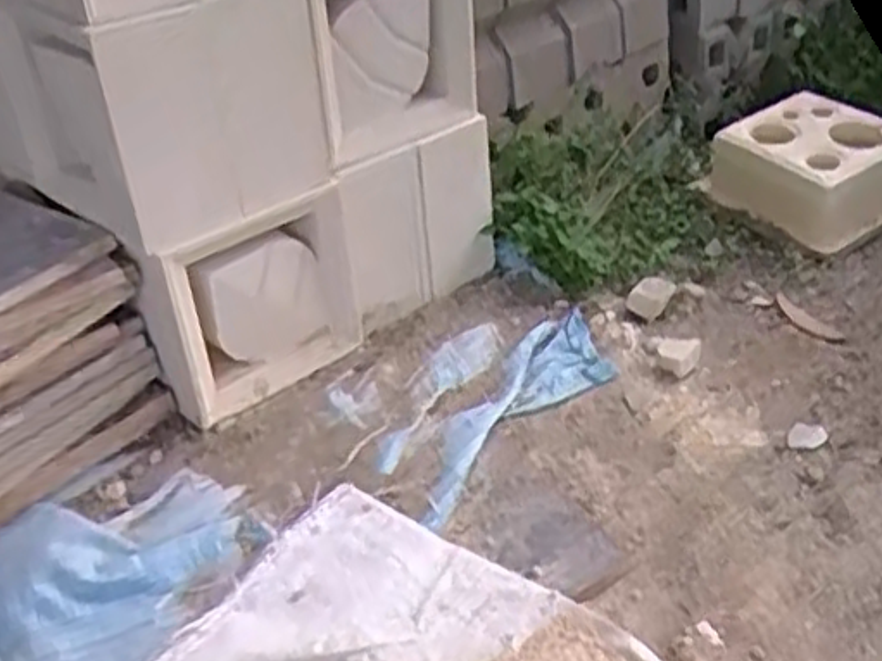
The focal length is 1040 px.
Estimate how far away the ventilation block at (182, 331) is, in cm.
106.9
